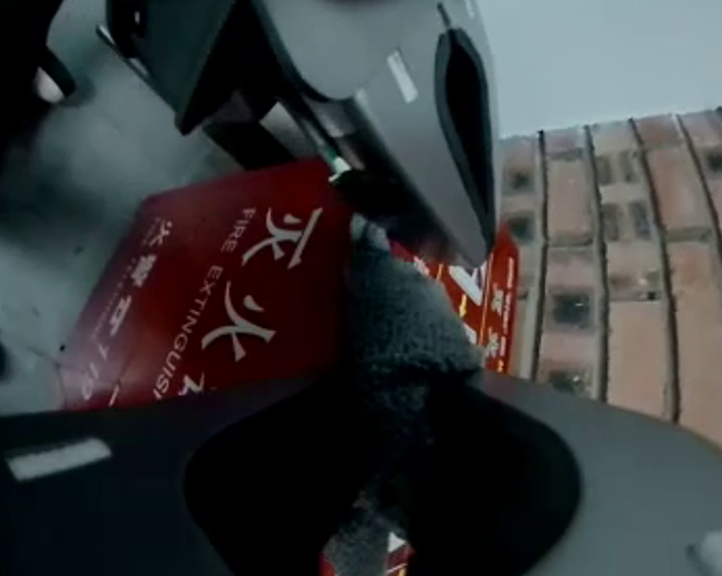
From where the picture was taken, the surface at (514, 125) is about 35.5 cm away.
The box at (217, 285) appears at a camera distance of 22.0 cm.
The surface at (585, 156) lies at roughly 29.6 cm from the camera.
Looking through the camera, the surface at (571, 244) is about 27.9 cm away.
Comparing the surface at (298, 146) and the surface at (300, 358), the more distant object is the surface at (298, 146).
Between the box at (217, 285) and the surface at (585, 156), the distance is 40.3 cm.
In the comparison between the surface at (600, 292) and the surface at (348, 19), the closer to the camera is the surface at (348, 19).
